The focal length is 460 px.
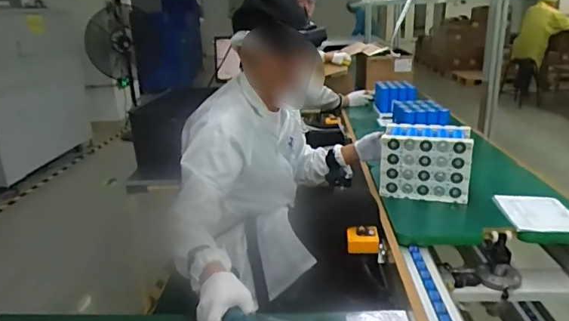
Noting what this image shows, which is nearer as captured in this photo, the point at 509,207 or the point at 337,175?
the point at 509,207

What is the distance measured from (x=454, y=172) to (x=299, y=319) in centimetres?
65.0

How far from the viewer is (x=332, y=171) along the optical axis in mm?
1444

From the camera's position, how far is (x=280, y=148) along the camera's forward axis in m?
1.245

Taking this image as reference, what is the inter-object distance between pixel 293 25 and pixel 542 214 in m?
0.760

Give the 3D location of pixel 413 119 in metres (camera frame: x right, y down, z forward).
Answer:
(0.466, -0.146, 1.657)

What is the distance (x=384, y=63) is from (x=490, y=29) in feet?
3.037

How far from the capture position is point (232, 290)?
0.782m

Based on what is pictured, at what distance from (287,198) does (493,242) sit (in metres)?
0.523

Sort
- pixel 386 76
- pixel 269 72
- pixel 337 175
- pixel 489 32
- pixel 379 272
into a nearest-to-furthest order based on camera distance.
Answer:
pixel 379 272 → pixel 269 72 → pixel 337 175 → pixel 489 32 → pixel 386 76

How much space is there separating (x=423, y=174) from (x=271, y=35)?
549 mm

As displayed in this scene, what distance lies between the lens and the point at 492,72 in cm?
180.0

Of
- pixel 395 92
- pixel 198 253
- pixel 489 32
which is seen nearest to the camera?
pixel 198 253

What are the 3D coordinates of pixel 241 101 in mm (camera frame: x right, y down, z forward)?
(-100, -138, 1086)

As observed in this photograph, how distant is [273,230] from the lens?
3.832 ft

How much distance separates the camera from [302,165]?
1.447 metres

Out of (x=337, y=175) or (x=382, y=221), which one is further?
(x=337, y=175)

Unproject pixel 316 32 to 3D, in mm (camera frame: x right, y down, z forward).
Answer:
(75, -296, 1076)

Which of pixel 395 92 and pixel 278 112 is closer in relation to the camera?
pixel 278 112

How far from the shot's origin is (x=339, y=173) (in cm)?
144.4

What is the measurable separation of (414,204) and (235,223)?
50.5 centimetres

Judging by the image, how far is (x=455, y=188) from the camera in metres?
1.230

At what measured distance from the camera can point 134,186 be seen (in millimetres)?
1579
